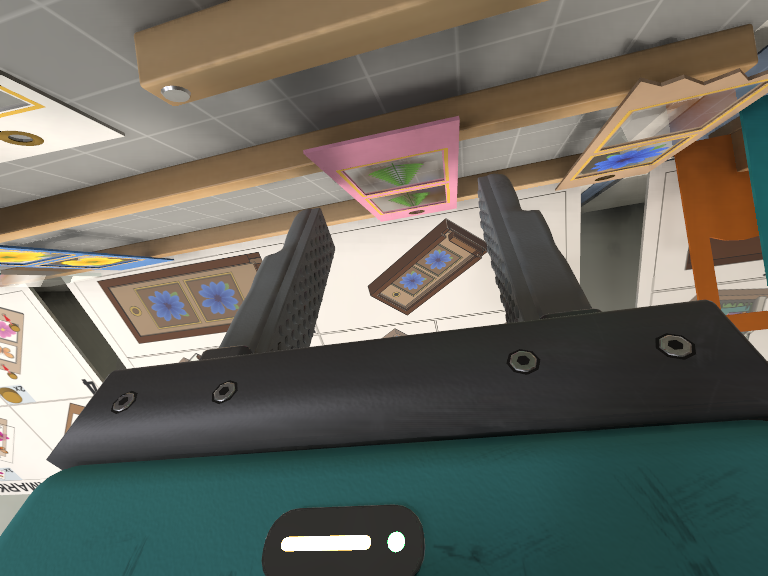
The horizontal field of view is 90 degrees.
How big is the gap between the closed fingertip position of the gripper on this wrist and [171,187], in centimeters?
9.0

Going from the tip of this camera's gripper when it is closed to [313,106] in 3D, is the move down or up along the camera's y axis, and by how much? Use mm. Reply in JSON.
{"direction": "up", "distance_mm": 29}

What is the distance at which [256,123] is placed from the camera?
12.8 cm

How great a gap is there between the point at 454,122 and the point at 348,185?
0.201ft

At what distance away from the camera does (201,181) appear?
14.8 cm

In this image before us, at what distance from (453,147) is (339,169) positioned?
42mm

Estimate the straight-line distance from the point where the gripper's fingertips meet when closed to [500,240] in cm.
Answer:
5.3

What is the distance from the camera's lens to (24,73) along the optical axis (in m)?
0.089

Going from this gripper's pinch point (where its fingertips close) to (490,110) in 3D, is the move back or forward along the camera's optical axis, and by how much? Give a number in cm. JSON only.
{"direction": "back", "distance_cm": 2.5}

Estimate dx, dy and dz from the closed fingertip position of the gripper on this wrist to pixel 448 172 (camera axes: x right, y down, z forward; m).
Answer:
(0.021, -0.022, 0.018)

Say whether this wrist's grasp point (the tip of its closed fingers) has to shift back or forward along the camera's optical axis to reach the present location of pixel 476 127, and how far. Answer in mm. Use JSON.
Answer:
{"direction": "back", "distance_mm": 23}

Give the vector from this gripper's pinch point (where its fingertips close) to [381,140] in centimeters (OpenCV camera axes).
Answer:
(-0.7, -1.9, -2.7)

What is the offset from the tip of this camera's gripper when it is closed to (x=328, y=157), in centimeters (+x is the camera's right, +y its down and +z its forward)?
(-2.6, -1.6, -1.9)

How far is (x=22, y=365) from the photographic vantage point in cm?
40.1

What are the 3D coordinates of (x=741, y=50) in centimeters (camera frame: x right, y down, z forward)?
(10.2, -6.8, 11.0)

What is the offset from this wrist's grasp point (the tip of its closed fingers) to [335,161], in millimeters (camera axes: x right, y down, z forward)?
(-24, -16, -14)

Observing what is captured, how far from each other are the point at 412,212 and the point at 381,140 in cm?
12.0

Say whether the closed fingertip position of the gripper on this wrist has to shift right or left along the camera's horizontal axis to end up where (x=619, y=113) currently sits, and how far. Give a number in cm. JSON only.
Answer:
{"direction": "right", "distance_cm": 7.2}

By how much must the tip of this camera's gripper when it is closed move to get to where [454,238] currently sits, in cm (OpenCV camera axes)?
(4.4, -0.7, 12.6)

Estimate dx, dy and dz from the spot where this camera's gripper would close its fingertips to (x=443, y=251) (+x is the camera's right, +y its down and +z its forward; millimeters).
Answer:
(37, 2, 133)
